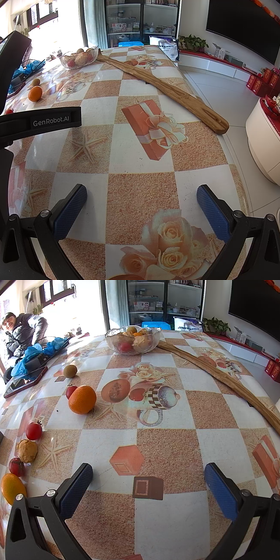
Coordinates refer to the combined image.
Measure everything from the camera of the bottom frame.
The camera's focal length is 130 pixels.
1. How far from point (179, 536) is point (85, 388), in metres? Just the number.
0.179
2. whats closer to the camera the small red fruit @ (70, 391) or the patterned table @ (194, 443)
patterned table
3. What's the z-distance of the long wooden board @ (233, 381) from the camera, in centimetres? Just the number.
19.2
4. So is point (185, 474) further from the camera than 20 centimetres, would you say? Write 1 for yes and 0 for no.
0
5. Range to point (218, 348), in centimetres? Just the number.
30.7
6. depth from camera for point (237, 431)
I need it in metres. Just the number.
0.129
